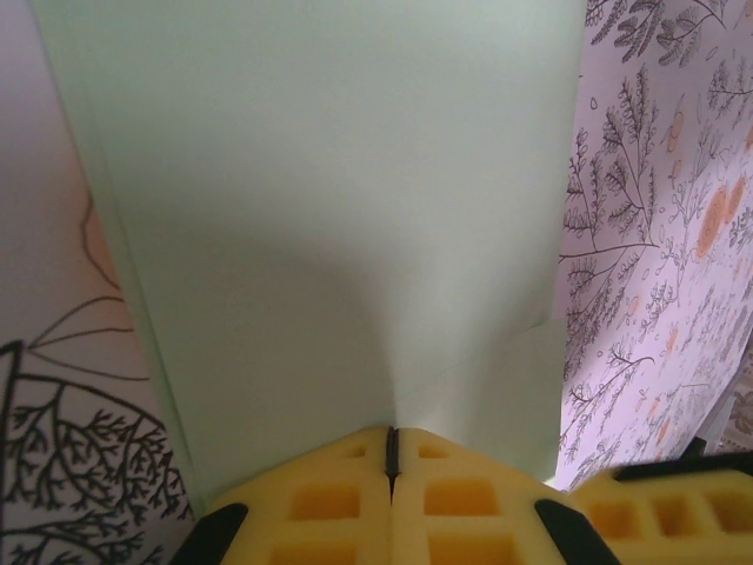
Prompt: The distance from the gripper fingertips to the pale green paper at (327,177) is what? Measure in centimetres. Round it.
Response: approximately 6 cm

